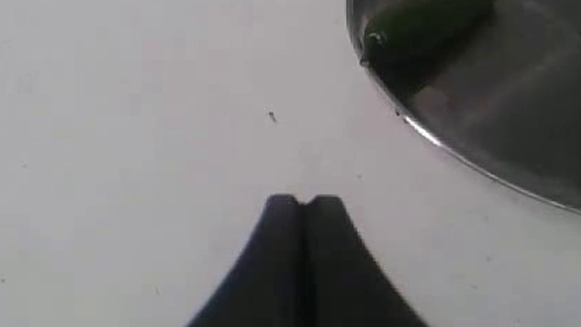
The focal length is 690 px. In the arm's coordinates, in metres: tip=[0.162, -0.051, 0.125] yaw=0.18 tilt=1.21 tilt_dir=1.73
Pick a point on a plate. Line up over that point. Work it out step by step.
Plate: at (577, 115)
Spot straight below the gripper: below the image
Gap right in the image ~ 0.139 m
Gap up in the image ~ 0.160 m
Image right, in the arm's axes = (cos(yaw), sin(yaw)) = (cos(0.18), sin(0.18)) = (0.984, 0.179)
Image up, in the arm's axes = (-sin(yaw), cos(yaw)) = (-0.179, 0.984)
Move = gap right * image right + gap up * image up = 0.139 * (0.984, 0.179) + 0.160 * (-0.179, 0.984) = (0.108, 0.182) m
New position = tip + move = (0.162, -0.051) + (0.108, 0.182) = (0.270, 0.131) m
Length of the move = sqrt(0.108**2 + 0.182**2) = 0.212 m
Lined up before the move (within 0.02 m)? 0.212 >= 0.02, so no
